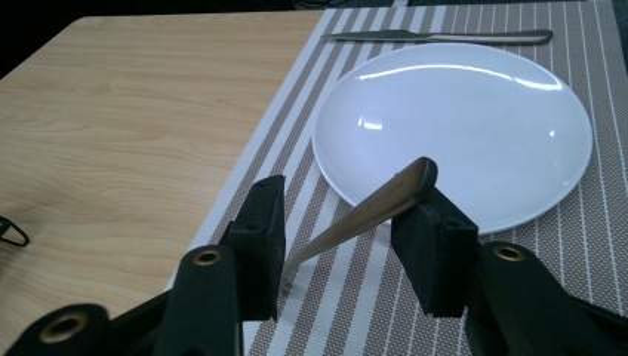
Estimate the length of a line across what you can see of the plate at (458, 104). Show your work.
True span ≈ 19.7 cm
Edges: (321, 105), (589, 161)
Span in the image = √((589 - 321)² + (161 - 105)²) = 274 px
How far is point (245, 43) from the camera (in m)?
0.415
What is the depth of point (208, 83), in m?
0.380
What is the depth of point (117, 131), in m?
0.364
